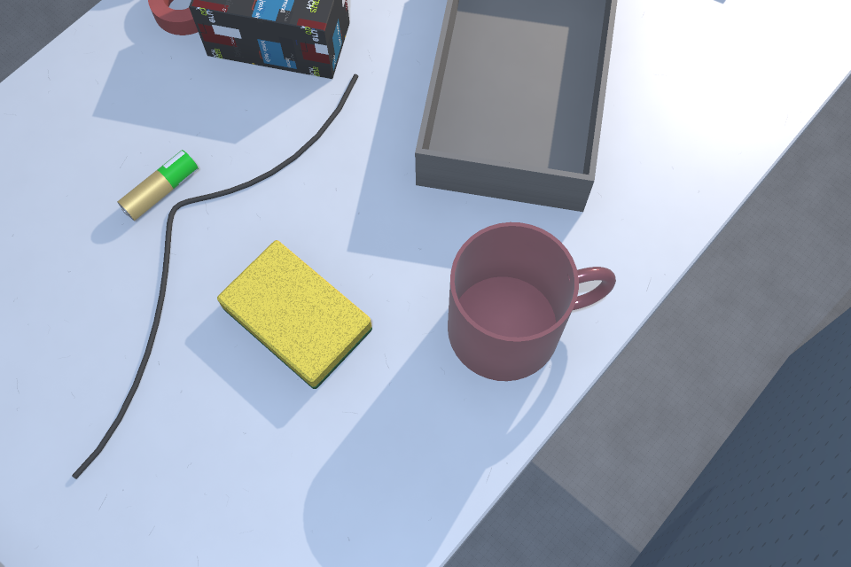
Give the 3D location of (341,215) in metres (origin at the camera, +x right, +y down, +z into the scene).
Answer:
(-0.071, -0.057, 0.766)

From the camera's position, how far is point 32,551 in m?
0.667

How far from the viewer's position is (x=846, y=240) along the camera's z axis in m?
1.791

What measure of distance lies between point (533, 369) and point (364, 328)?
135 mm

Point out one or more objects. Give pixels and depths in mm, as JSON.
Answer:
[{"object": "sponge", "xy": [295, 314], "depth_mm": 708}, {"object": "mug", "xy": [515, 299], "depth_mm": 734}]

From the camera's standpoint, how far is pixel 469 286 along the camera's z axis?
73.4cm

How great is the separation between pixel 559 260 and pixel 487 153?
16.3cm

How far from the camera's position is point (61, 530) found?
0.672m

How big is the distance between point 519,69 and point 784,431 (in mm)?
659

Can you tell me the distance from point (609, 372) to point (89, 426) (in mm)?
1163

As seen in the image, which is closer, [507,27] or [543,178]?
[543,178]

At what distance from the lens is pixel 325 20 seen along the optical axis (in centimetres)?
75.5

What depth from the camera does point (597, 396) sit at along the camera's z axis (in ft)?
5.503

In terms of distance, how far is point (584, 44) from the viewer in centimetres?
82.6

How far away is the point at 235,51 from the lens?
80.9 centimetres

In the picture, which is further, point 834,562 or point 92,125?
point 92,125

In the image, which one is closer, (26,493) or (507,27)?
(26,493)

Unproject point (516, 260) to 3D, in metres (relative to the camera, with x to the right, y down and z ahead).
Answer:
(0.071, -0.018, 0.706)
